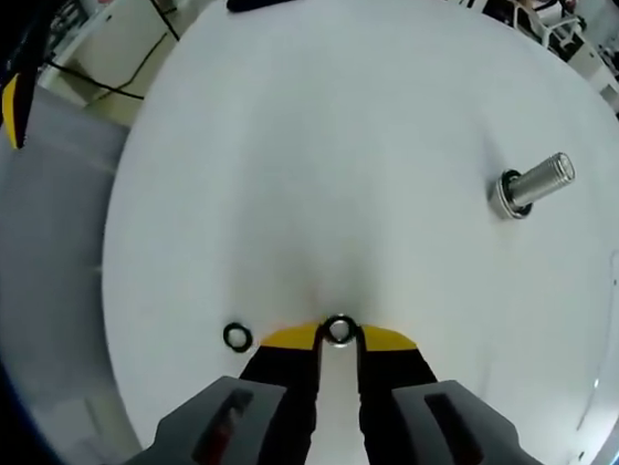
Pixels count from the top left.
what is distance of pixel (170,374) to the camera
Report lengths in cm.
12.3
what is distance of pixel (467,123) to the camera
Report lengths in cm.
14.2
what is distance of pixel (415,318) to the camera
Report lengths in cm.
12.1
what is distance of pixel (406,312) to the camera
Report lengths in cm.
12.2
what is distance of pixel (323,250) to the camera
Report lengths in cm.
13.2
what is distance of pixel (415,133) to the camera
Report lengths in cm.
14.2
